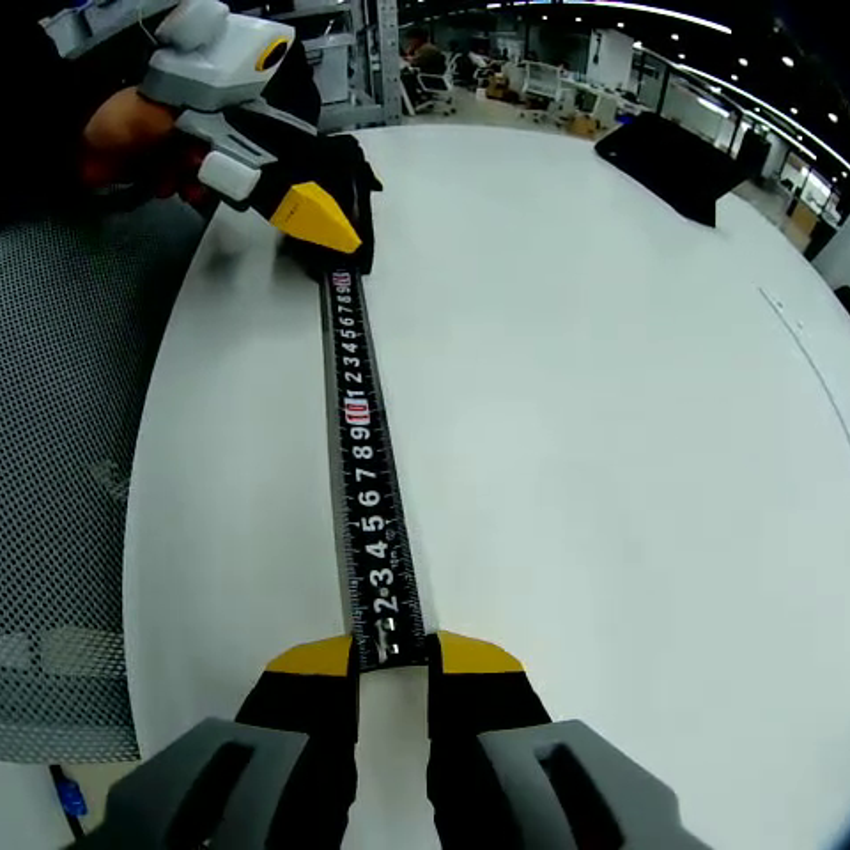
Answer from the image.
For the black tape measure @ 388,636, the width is 1 inch.
